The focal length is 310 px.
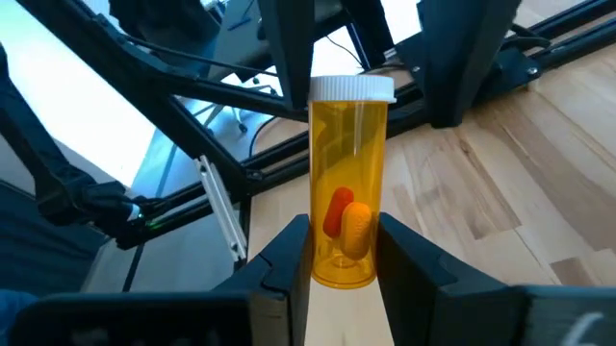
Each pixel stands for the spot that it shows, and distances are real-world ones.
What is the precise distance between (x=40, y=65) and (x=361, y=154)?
3.19 metres

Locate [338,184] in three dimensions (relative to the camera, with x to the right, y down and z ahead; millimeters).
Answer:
(7, 3, 93)

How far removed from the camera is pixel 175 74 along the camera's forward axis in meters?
0.36

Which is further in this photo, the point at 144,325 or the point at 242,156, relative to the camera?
the point at 242,156

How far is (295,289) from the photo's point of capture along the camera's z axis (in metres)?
0.07

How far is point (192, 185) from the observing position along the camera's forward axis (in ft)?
1.87

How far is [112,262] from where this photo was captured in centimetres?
206.2

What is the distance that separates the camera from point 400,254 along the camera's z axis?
0.07m

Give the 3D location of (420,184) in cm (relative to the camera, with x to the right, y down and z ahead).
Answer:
(12.5, 1.3, 36.8)

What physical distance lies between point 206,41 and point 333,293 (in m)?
2.35

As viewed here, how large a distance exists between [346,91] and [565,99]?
0.38 m

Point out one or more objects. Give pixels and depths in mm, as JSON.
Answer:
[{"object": "orange pill bottle", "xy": [348, 192], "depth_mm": 93}]

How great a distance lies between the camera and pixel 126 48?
1.086 feet

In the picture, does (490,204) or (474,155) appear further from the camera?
(474,155)

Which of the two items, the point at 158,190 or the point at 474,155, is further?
the point at 158,190

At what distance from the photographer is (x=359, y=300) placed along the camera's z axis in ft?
1.03

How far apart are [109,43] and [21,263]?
215.7cm

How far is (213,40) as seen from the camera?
2267 millimetres
